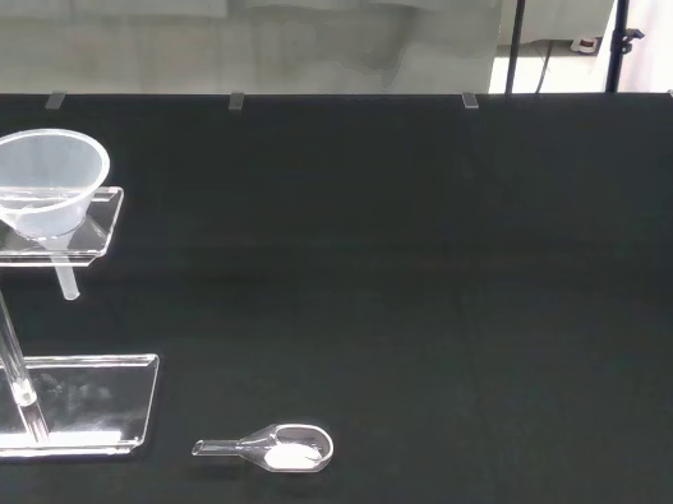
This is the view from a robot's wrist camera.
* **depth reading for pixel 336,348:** 0.689 meters.
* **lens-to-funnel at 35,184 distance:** 0.535 meters.
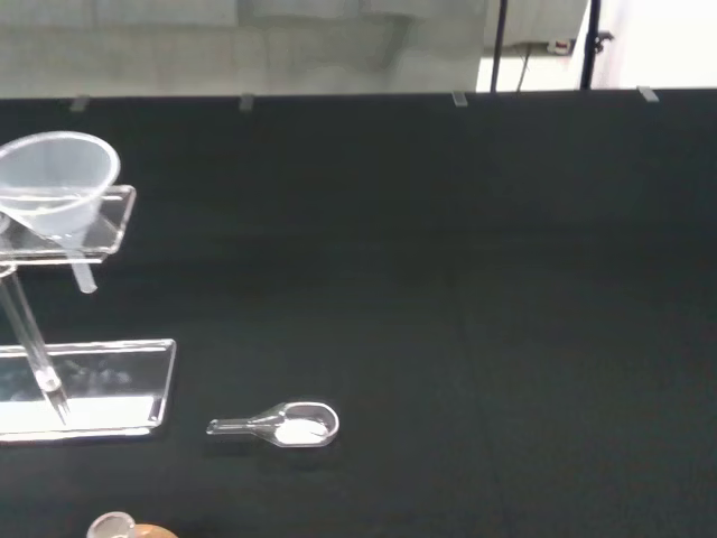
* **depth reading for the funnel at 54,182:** 0.493 meters.
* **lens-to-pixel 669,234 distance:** 0.782 meters.
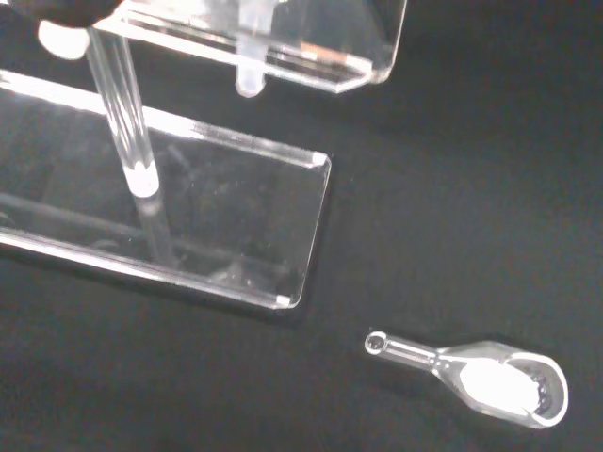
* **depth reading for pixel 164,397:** 0.285 meters.
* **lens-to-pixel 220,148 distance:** 0.342 meters.
